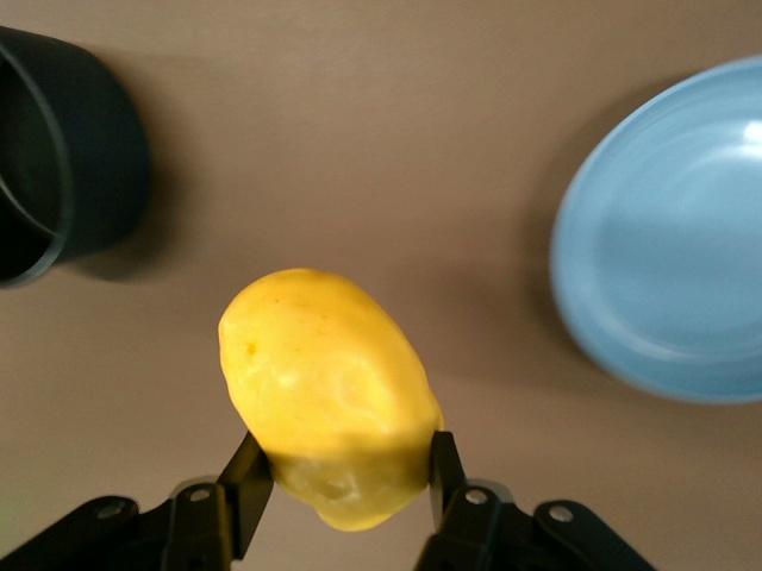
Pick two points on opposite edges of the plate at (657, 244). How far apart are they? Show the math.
Physical span ≈ 18.1 cm
Edges: (656, 96), (656, 393)
Span in pixels = 393 − 96 = 297 px
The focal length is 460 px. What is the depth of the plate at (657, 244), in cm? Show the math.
Distance from the camera = focal length × physical span ÷ span in pixels = 460 × 18.1 ÷ 297 = 28.0 cm
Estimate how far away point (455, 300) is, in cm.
33.2
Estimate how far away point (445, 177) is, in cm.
30.7
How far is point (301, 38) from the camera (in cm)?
29.9
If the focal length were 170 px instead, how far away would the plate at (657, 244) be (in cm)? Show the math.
Distance from the camera = focal length × physical span ÷ span in pixels = 170 × 18.1 ÷ 297 = 10.4 cm
